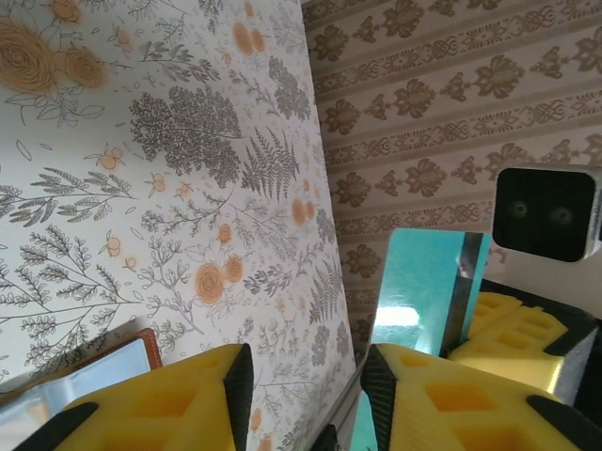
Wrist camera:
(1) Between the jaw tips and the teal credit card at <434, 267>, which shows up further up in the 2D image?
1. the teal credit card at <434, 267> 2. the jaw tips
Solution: 1
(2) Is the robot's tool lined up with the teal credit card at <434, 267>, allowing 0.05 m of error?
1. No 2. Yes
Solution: 2
